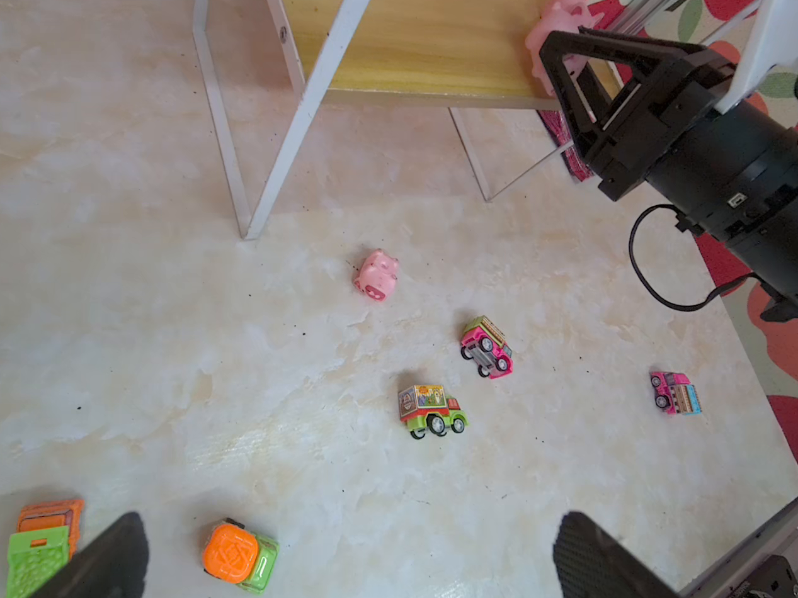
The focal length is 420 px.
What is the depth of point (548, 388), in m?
0.433
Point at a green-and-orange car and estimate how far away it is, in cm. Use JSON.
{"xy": [428, 410], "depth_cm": 33.7}
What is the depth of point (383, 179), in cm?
43.4
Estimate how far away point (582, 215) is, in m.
0.552
